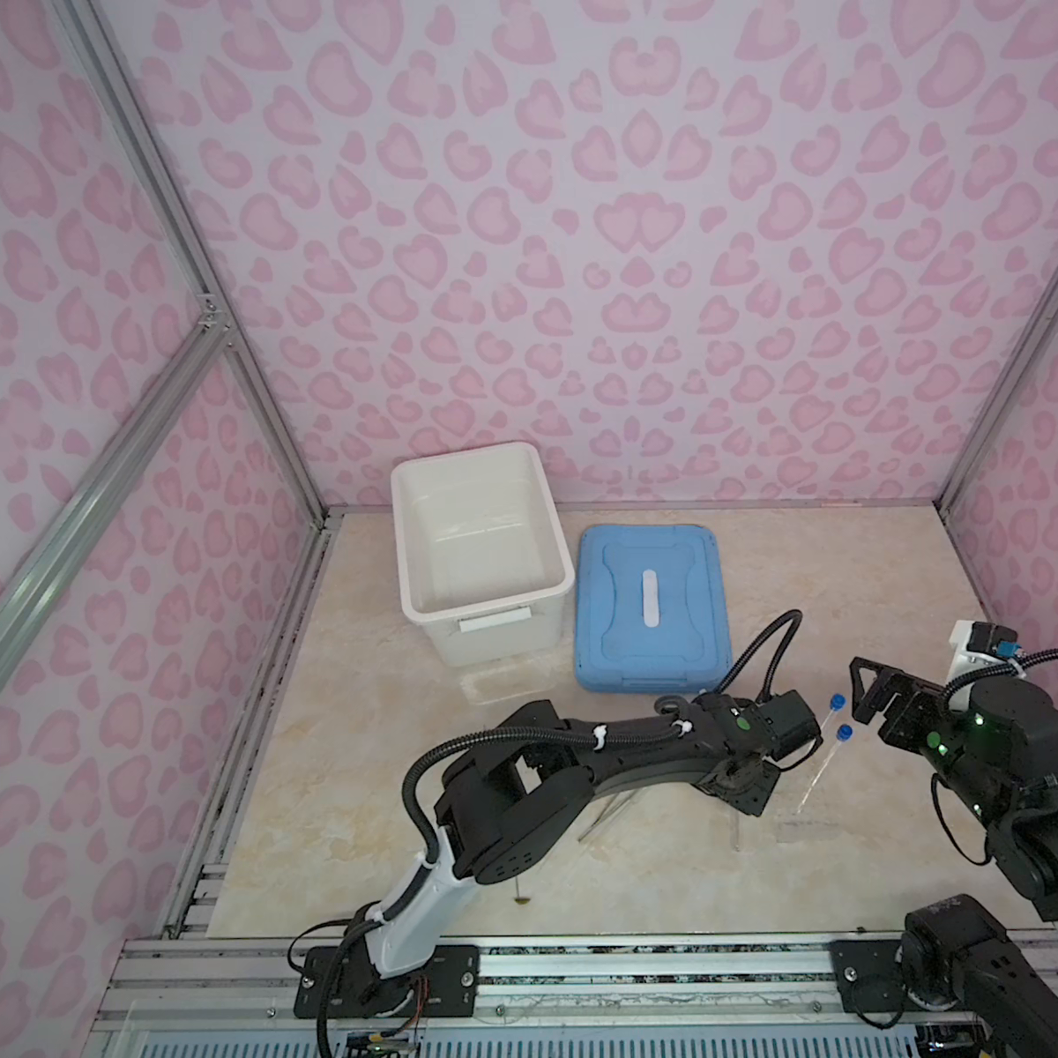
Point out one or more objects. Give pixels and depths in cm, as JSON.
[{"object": "aluminium base rail", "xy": [767, 985], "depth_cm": 76.0}, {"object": "white plastic storage bin", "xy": [482, 559], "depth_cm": 115.8}, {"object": "blue plastic bin lid", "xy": [649, 599], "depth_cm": 107.9}]
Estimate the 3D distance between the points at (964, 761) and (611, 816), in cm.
45.4
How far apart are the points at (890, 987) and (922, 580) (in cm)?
62.5
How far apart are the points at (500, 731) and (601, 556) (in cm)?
62.5
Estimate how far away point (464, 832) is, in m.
0.52
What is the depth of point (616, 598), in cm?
108.5
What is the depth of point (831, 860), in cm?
83.7
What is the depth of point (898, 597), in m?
1.10
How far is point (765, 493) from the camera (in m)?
1.25
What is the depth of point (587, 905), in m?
0.80
